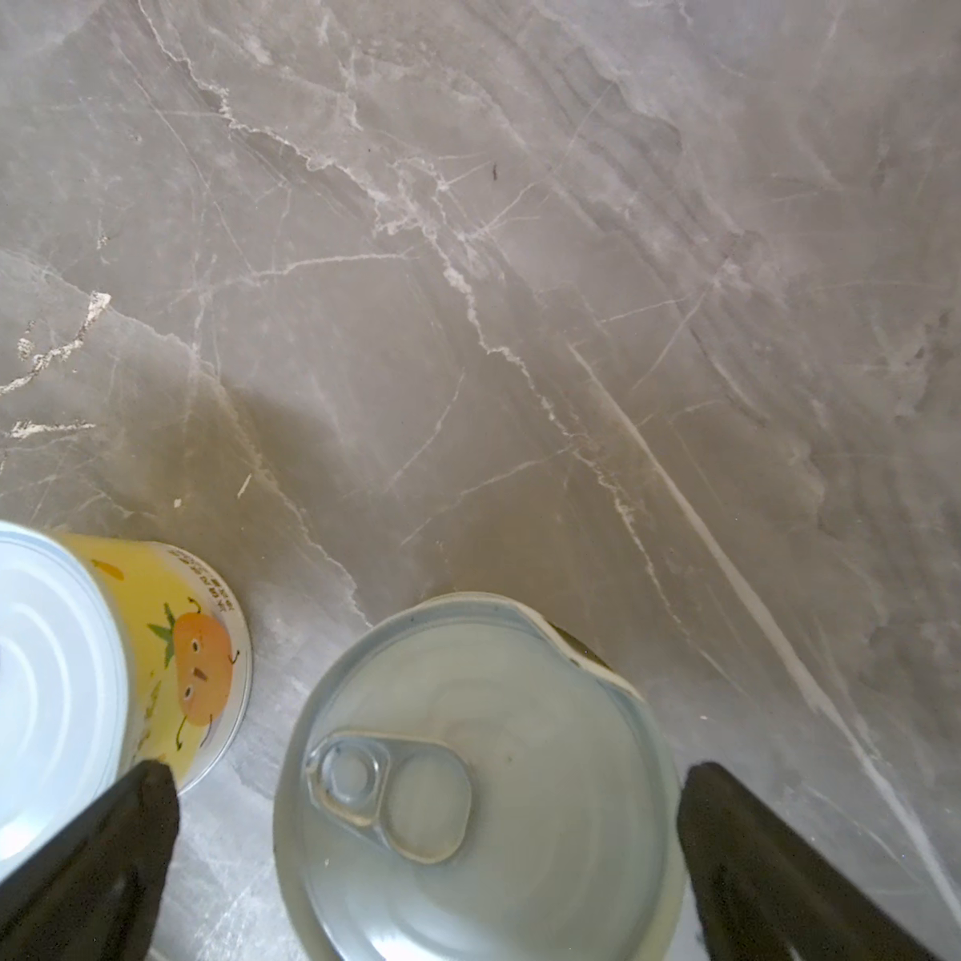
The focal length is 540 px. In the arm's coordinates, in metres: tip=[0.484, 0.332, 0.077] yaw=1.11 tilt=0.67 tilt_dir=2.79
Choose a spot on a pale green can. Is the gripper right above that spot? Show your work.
Pale green can: pixel (473, 790)
Where the gripper would land: (423, 785)
Gap right in the picture ~ 0.009 m
Gap up in the picture ~ -0.001 m
Picture right, in the arm's axes = (cos(yaw), sin(yaw)) = (cos(1.11), sin(1.11)) = (0.445, 0.896)
Picture up, in the arm's axes = (-sin(yaw), cos(yaw)) = (-0.896, 0.445)
Move = gap right * picture right + gap up * picture up = 0.009 * (0.445, 0.896) + (-0.001) * (-0.896, 0.445) = (0.005, 0.008) m
Goal = tip + move = (0.484, 0.332) + (0.005, 0.008) = (0.489, 0.340) m
Distance to move = sqrt(0.005**2 + 0.008**2) = 0.009 m
Lined up (within 0.02 m)? 0.009 < 0.02, so yes
